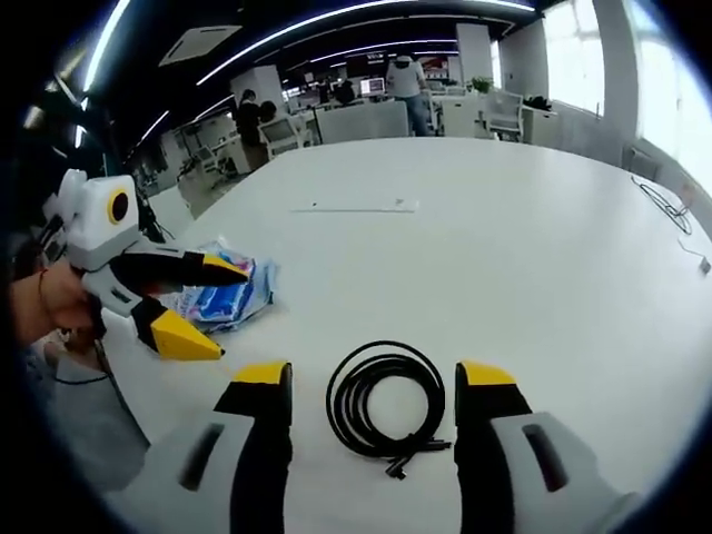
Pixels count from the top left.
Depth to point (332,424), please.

about 18.4 cm

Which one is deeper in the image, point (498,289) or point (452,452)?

point (498,289)

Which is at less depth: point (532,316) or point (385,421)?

point (385,421)

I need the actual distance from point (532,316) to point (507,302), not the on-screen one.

about 3.9 cm

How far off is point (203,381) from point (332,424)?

about 19.8 cm

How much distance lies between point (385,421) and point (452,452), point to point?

about 7.3 cm

